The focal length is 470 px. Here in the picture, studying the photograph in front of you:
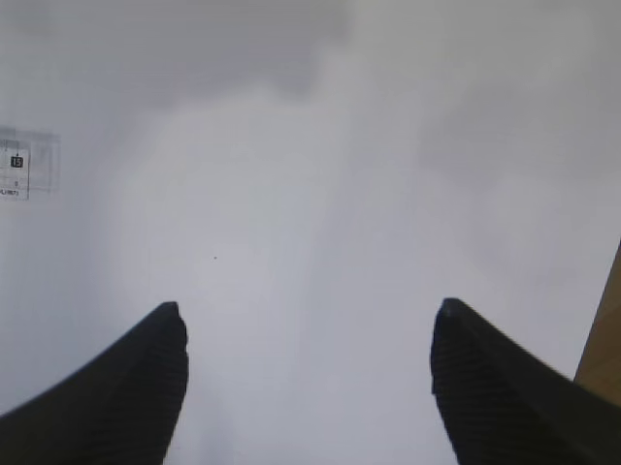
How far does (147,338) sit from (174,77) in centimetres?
18.7

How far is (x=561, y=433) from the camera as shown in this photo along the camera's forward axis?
65 mm

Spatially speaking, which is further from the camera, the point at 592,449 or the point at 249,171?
the point at 249,171

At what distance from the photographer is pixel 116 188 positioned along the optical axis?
0.837 ft

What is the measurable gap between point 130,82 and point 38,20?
0.05 metres

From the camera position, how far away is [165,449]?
104mm

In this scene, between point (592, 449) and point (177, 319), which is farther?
point (177, 319)

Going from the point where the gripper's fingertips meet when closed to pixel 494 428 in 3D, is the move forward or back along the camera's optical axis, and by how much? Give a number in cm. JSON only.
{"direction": "back", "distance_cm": 3.6}

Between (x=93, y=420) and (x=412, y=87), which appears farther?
(x=412, y=87)

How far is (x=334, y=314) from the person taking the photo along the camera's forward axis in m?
0.30

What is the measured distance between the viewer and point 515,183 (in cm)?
30.7

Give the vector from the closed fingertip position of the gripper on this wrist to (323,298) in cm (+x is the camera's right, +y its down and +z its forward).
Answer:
(0.8, 2.7, 17.3)

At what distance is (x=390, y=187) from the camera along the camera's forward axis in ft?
0.95

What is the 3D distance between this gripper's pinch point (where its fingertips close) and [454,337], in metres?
0.04

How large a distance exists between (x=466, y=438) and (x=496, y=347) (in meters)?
0.02

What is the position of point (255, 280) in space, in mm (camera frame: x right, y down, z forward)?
(-34, 39, 282)

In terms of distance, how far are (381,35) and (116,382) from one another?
0.24 metres

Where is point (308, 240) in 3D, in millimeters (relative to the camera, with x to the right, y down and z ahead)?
(-3, 16, 284)

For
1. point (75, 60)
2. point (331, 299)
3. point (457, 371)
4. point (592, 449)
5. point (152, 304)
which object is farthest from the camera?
point (331, 299)

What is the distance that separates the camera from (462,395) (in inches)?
3.94

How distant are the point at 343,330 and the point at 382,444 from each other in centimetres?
9.0

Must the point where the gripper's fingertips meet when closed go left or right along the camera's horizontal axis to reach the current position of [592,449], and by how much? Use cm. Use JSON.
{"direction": "right", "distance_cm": 3.7}

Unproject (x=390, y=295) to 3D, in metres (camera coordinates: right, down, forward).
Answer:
(0.050, 0.052, 0.304)

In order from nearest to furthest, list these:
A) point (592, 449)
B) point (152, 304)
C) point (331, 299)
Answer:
1. point (592, 449)
2. point (152, 304)
3. point (331, 299)

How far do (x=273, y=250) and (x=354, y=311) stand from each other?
67 millimetres

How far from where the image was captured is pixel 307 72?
265 millimetres

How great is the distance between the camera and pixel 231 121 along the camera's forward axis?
0.26m
